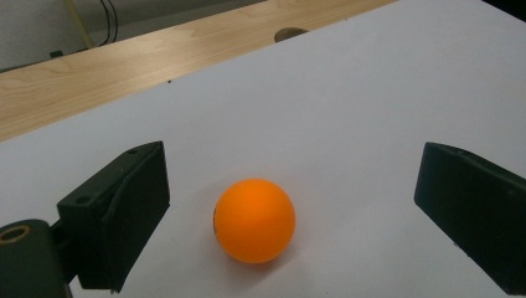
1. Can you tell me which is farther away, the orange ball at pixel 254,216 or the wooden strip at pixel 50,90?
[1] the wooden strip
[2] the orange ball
1
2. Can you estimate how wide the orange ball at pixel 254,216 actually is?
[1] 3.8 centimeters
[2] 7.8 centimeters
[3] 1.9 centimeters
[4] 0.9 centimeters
1
